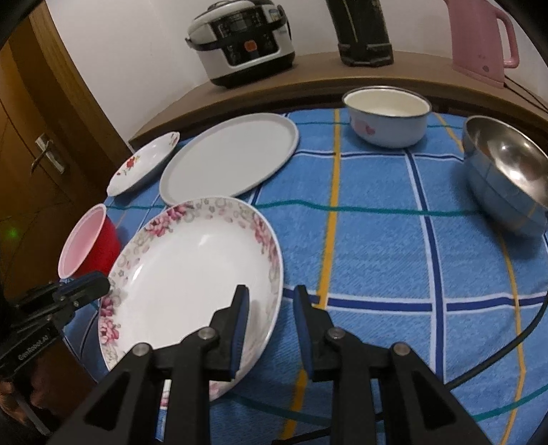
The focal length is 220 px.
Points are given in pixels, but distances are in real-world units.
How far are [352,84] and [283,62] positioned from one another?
0.186 meters

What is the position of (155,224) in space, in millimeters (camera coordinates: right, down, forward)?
(-116, 0, 192)

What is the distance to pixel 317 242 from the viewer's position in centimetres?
16.0

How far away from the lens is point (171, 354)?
65 millimetres

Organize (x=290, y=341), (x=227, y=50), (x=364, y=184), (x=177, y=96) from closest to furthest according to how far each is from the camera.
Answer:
(x=290, y=341), (x=364, y=184), (x=227, y=50), (x=177, y=96)

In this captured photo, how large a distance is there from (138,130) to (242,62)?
367 mm

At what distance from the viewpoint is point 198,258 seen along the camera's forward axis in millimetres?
178

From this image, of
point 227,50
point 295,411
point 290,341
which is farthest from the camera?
point 227,50

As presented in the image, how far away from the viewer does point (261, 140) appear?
28.1 cm

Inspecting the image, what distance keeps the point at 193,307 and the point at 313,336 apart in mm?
108

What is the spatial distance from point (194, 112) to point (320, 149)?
29.7 cm

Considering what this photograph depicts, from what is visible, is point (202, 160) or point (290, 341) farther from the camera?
point (202, 160)

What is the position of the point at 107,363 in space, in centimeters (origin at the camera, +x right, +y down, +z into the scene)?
(-12.3, 10.1, 10.0)

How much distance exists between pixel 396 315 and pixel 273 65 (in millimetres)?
464

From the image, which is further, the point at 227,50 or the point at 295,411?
the point at 227,50

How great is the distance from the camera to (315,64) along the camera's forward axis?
387mm

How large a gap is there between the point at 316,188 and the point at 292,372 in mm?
151

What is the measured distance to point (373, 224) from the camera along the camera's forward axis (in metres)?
0.156

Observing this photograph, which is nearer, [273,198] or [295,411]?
[295,411]

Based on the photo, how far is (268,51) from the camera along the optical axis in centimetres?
33.8

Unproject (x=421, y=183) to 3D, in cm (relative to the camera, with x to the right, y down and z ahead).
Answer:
(13.5, -3.8, 16.5)

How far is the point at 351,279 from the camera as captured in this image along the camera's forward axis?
13.4 centimetres

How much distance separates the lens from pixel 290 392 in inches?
3.79
